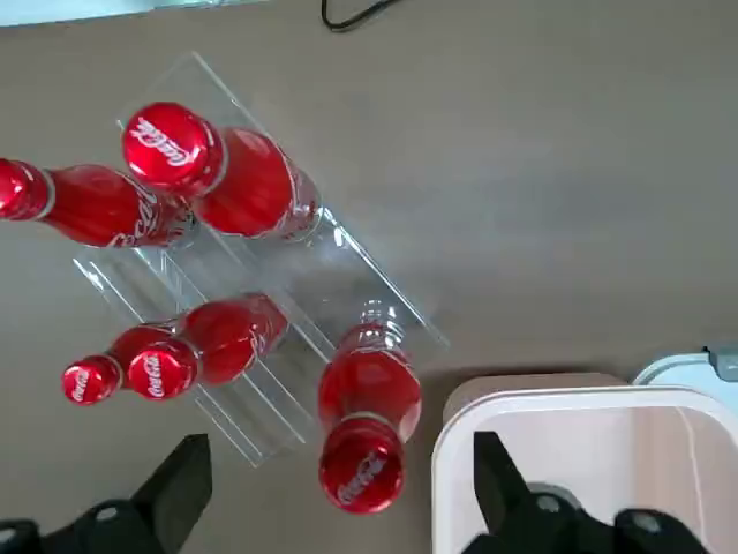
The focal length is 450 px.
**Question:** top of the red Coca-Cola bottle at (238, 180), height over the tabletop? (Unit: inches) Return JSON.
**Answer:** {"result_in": 13.0}

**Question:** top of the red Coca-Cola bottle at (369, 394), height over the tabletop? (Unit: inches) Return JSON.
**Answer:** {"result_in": 13.0}

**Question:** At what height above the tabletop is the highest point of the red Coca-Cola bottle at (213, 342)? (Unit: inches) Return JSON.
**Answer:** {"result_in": 10.6}

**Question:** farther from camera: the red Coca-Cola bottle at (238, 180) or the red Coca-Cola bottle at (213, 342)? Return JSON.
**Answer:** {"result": "red Coca-Cola bottle at (213, 342)"}

